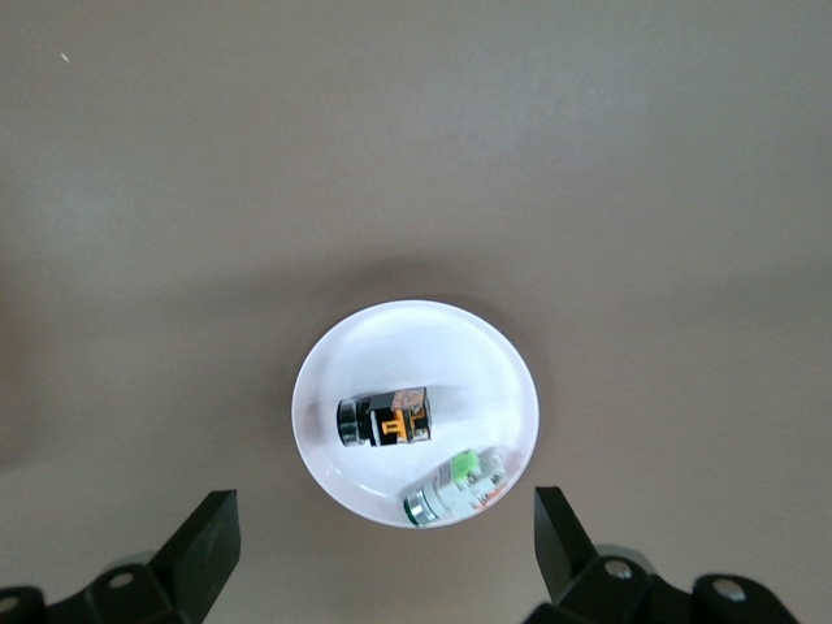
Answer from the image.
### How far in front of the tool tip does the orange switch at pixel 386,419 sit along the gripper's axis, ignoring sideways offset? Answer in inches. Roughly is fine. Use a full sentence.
The forward distance from the fingertips along the approach axis to the orange switch at pixel 386,419 is 8in.

